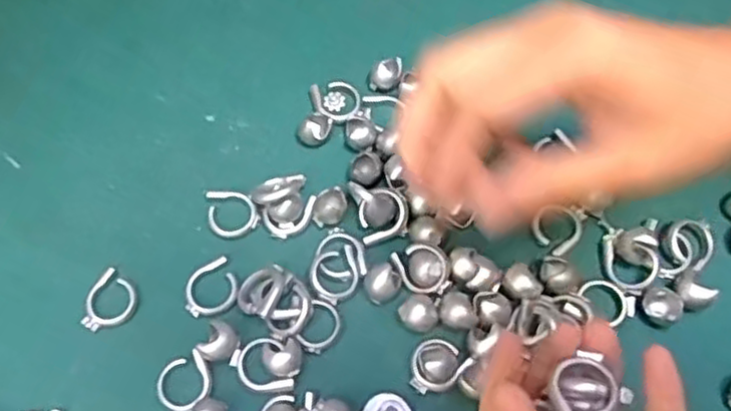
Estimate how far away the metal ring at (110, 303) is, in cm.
32.4
